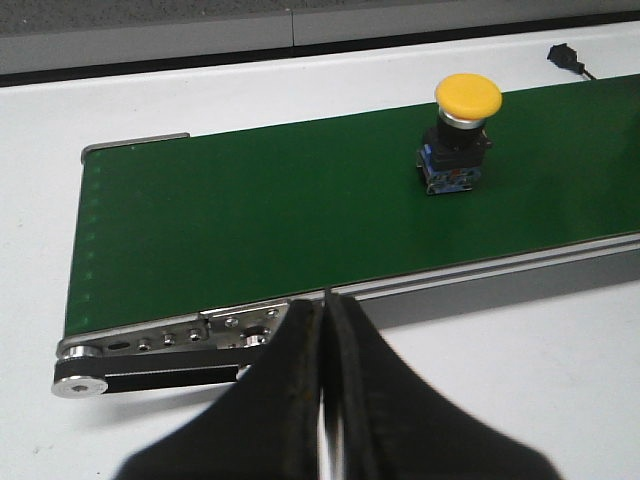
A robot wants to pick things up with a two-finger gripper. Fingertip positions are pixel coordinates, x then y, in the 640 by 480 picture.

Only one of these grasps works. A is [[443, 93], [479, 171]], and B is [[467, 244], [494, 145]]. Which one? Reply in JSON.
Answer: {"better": "A", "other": "finger_hits_object"}

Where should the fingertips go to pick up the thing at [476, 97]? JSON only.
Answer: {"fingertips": [[411, 118], [508, 140]]}

